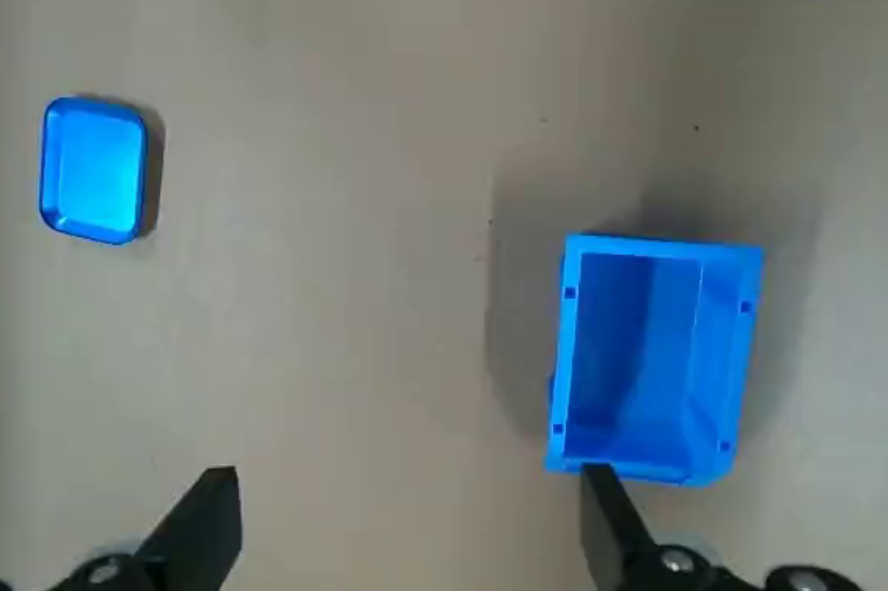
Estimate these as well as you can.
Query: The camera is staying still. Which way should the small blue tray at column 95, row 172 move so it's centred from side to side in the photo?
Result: right
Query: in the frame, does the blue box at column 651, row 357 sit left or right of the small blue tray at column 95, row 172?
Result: right
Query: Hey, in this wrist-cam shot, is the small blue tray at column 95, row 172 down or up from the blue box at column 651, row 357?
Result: up
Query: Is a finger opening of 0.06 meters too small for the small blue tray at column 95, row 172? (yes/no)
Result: yes
